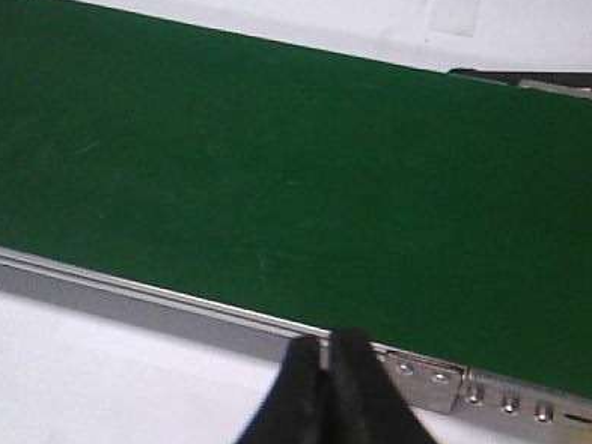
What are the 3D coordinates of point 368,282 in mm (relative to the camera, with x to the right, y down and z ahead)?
(32, 27, 329)

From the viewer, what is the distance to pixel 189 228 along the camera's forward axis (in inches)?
13.66

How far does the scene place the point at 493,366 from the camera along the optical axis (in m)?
0.31

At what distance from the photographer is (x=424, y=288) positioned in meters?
0.33

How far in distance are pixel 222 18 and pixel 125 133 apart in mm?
158

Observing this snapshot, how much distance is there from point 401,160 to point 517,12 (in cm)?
19.0

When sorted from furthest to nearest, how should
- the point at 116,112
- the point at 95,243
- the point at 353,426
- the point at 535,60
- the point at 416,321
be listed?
1. the point at 535,60
2. the point at 116,112
3. the point at 95,243
4. the point at 416,321
5. the point at 353,426

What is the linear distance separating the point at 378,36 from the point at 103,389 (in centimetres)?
27.2

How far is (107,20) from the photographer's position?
1.332 ft

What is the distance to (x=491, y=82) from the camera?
371 mm

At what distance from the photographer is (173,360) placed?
39.2 centimetres

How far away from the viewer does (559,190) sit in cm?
34.2

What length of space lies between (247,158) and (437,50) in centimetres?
17.7

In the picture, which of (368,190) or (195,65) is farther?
(195,65)

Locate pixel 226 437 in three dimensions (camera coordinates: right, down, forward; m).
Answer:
(-0.034, 0.106, 0.373)

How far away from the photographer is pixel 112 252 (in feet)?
1.13

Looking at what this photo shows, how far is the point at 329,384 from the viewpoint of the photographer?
3.76 inches

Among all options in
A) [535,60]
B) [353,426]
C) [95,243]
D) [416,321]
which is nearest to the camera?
[353,426]

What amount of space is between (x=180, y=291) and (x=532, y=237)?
0.525 feet

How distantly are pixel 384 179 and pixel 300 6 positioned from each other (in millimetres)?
195

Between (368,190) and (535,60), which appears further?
(535,60)

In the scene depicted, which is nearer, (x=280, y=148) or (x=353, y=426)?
(x=353, y=426)

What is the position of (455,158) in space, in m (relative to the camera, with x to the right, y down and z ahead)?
(0.077, -0.030, 0.353)
